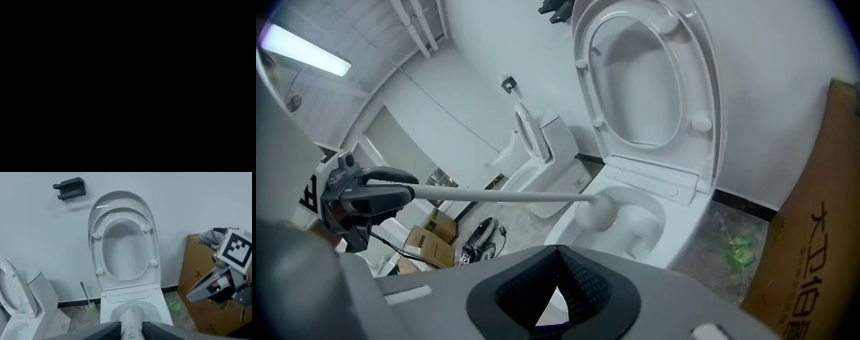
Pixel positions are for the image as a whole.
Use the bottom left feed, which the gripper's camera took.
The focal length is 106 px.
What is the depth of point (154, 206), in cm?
67.0
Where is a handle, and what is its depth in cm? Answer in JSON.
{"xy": [132, 338], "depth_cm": 9.2}
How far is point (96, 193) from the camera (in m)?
0.59
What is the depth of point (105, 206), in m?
0.47
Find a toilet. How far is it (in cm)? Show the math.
Pixel: (156, 307)
Edge pixels: (93, 265), (159, 255)
Apparent size = √((159 − 93)² + (265 − 255)²) = 67 px
Physical size ≈ 36.2 cm
Depth = focal length × physical size / apparent size = 106 × 36.2 / 67 = 57.3 cm
